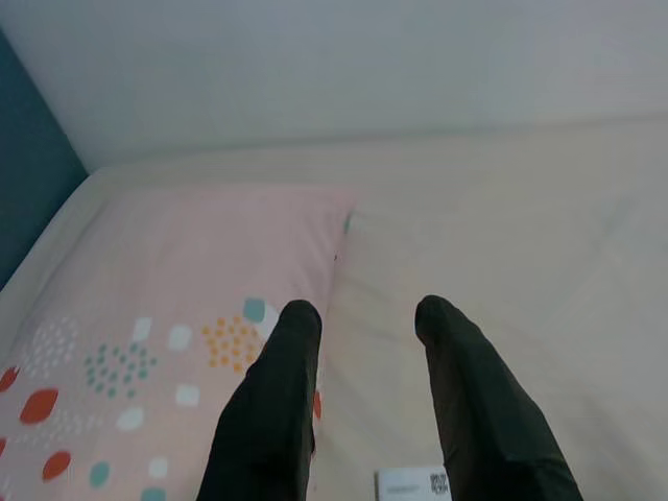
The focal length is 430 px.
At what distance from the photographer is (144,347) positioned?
35.3 cm

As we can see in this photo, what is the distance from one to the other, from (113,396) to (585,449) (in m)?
0.413

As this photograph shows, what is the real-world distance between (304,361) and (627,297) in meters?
0.568

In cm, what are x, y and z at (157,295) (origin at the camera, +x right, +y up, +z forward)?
(-17.0, -4.2, 39.6)

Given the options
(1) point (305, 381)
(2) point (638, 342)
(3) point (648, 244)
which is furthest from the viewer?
(3) point (648, 244)

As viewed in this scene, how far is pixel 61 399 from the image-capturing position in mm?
323

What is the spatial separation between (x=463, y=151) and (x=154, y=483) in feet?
2.376

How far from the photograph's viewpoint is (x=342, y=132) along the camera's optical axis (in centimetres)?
83.8

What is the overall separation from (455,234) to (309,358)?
1.881 feet

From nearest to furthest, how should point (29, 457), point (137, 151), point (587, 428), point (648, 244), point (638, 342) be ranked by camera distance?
point (29, 457), point (587, 428), point (638, 342), point (648, 244), point (137, 151)

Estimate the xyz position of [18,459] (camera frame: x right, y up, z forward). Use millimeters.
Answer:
(-221, -143, 293)

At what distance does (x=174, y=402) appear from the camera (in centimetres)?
31.9

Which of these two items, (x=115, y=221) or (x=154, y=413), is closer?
(x=154, y=413)

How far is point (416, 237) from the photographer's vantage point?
0.632 meters

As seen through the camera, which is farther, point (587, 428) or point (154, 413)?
point (587, 428)

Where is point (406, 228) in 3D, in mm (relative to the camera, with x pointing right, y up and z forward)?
(101, 35, 648)

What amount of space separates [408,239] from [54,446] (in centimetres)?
47.4

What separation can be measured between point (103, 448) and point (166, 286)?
15.4cm

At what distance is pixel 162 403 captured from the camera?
31.7 cm

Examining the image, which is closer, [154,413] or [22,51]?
[154,413]

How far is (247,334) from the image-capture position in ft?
1.236

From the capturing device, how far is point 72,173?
84.7 centimetres

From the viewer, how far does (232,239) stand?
18.38 inches
